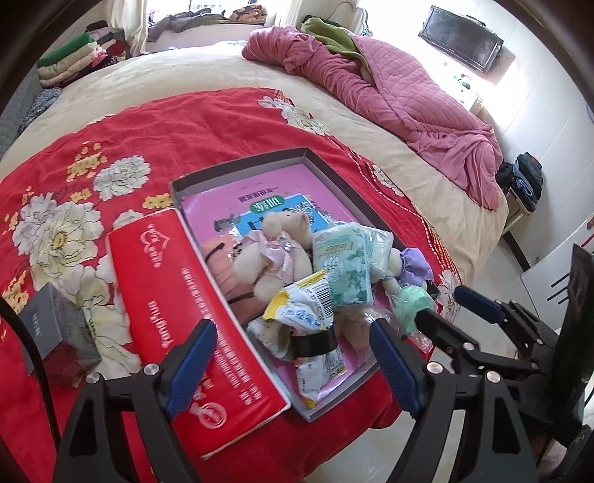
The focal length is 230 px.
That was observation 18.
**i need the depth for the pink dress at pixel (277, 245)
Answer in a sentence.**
The pink dress at pixel (277, 245) sits about 0.188 m away.

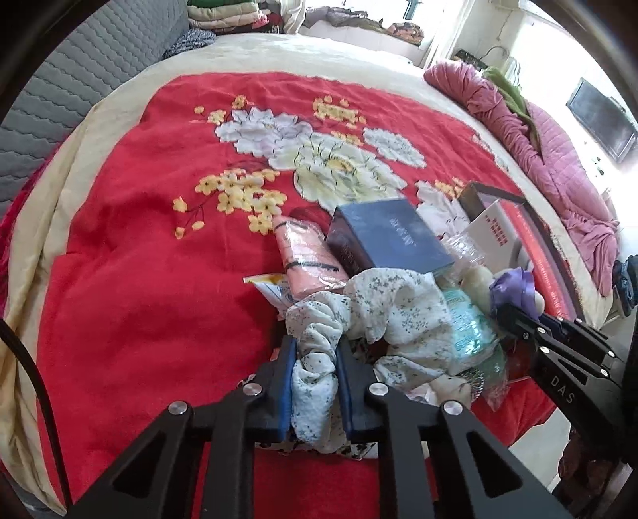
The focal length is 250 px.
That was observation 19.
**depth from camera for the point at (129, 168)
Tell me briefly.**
Roughly 0.201 m.

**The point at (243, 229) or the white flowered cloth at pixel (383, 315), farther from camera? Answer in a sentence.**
It would be the point at (243, 229).

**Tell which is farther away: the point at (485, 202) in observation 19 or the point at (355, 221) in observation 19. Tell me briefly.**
Farther: the point at (485, 202) in observation 19

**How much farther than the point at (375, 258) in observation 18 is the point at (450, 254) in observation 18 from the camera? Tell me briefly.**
By about 0.120 m.

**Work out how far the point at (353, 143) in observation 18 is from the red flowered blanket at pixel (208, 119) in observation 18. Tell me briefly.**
Around 0.325 m.

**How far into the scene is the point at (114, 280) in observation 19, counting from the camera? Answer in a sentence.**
The point at (114, 280) in observation 19 sits about 0.152 m away.

